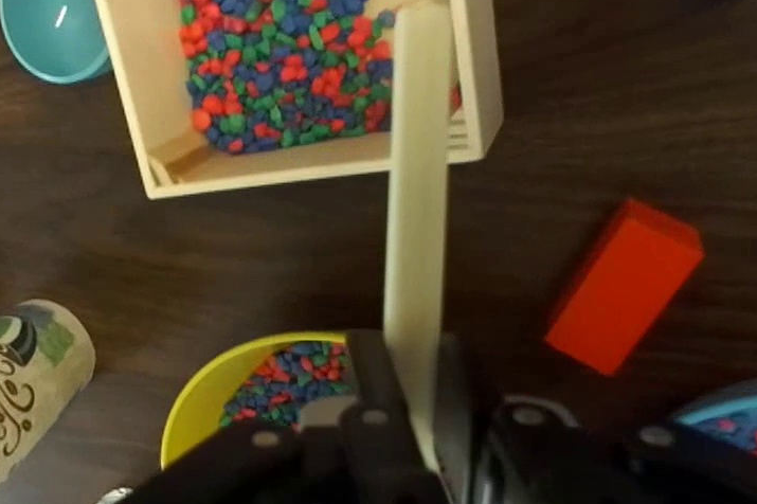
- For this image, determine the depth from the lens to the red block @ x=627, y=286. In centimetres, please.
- approx. 28.6 cm
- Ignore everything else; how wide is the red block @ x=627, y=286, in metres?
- approx. 0.033 m
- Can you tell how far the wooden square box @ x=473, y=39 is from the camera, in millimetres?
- approx. 252 mm
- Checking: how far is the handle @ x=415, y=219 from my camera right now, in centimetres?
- approx. 15.4 cm
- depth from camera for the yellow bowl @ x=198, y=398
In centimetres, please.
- approx. 34.5 cm
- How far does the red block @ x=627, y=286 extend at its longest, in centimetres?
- approx. 6.5 cm
